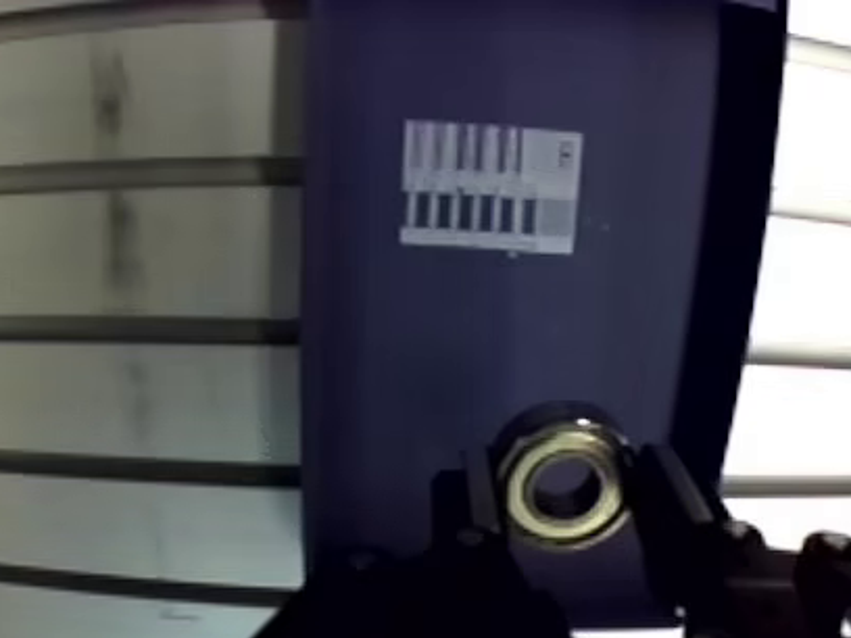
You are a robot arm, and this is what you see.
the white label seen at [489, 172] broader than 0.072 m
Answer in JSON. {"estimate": false}
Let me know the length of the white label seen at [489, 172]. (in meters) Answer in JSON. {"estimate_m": 0.050}
